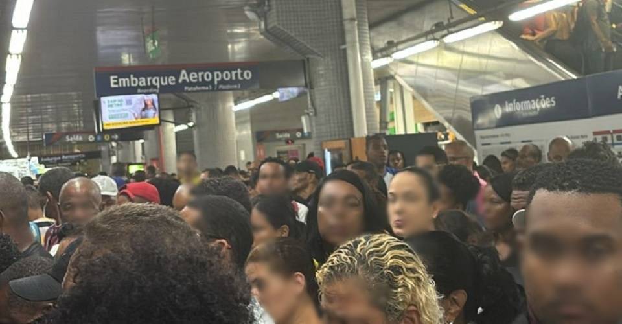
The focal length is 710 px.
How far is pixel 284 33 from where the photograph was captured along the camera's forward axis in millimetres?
10062

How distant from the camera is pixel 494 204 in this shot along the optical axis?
9.46 feet

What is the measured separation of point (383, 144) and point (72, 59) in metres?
9.97

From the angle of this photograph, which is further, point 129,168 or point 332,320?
point 129,168

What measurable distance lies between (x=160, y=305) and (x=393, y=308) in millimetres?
777

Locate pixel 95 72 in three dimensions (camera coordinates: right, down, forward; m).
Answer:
(-3.27, -1.36, 10.83)

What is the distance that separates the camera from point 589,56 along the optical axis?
34.8 feet

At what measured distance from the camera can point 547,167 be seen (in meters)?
1.49

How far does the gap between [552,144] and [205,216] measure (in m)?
4.87

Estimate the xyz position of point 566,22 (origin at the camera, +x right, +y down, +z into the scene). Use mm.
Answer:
(4179, -2283, 11648)

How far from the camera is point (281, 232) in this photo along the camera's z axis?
11.5 ft

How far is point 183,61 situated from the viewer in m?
16.3

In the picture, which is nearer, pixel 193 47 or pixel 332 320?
pixel 332 320

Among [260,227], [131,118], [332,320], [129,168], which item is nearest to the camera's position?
[332,320]

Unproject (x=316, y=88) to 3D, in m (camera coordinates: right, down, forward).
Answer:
(0.08, -1.11, 10.72)

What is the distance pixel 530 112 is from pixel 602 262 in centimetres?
814

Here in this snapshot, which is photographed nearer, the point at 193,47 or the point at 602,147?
the point at 602,147

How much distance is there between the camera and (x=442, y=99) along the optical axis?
1453 cm

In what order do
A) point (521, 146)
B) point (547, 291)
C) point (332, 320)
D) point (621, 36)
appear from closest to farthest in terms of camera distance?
point (547, 291) < point (332, 320) < point (521, 146) < point (621, 36)

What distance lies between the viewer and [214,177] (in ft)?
14.3

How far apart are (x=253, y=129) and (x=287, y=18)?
19580 millimetres

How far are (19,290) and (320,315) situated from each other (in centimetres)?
89

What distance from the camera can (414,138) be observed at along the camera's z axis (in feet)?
31.7
